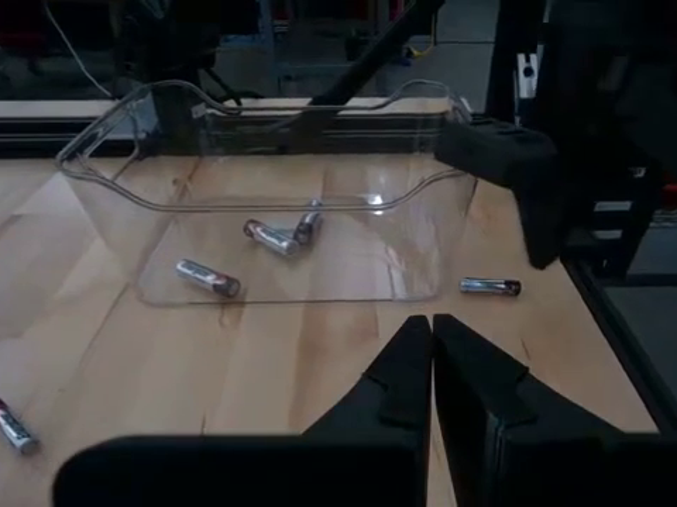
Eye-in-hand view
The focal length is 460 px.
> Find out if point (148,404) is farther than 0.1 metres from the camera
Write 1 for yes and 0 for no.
1
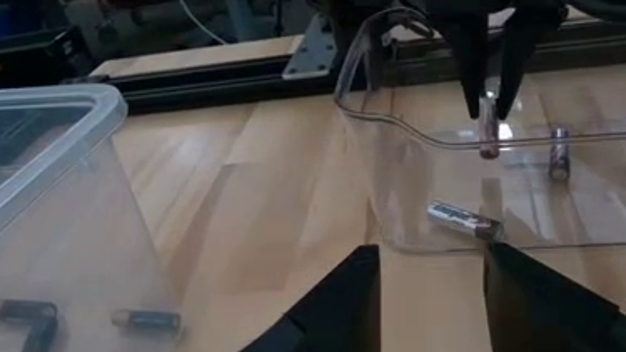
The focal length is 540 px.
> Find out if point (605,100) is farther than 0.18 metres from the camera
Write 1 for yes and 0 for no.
1
